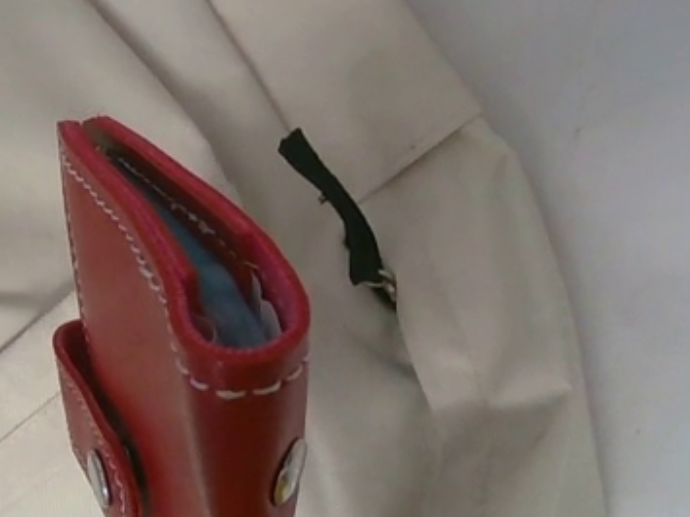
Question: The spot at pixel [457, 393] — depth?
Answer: About 22.4 cm

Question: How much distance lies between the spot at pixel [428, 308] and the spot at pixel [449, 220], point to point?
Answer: About 2.6 cm

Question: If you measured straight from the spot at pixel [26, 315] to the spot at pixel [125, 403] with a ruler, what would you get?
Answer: About 13.7 cm

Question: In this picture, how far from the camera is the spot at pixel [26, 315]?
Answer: About 22.8 cm

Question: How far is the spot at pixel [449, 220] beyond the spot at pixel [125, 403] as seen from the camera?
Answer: About 11.9 cm

